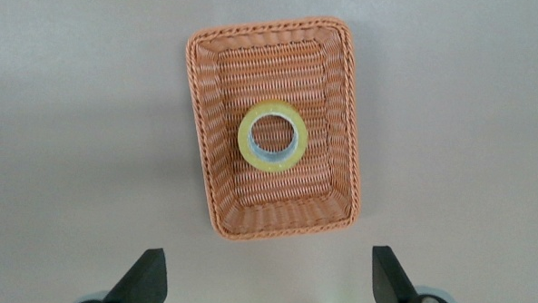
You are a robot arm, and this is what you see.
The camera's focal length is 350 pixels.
- Tell me whether the basket seen at (215,178) is left or right of the end effector.
= left
- In the approach direction, what's the distance between the fingertips and the basket seen at (215,178)? Answer in inches. Leave out the unit.
= 15
